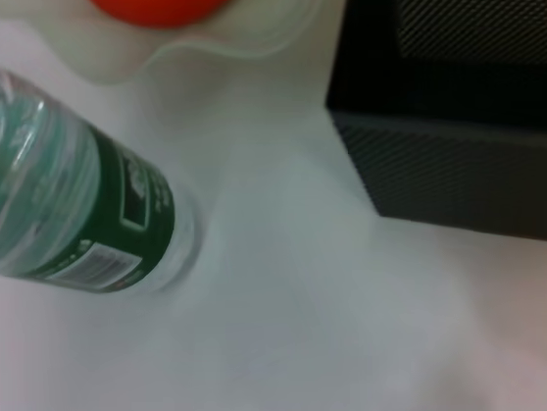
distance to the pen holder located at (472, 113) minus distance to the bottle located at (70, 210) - 5.4 centimetres
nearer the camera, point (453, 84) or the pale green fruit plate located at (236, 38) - point (453, 84)
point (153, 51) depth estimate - 28.9 centimetres
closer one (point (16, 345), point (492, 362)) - point (492, 362)
